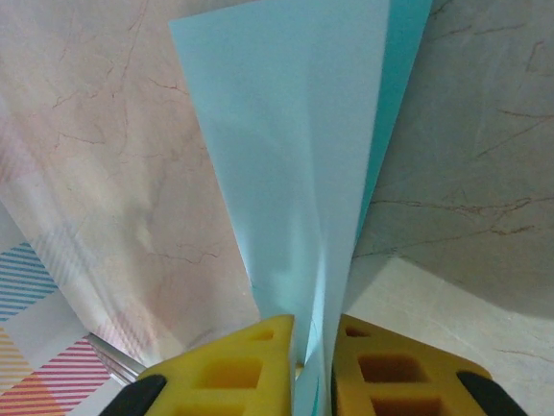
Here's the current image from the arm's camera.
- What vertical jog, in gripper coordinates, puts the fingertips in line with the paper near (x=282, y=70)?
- up 2.3 in
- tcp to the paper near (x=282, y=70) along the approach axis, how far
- about 1.1 in
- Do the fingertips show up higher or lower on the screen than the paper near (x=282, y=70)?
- lower
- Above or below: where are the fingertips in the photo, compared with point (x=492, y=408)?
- above
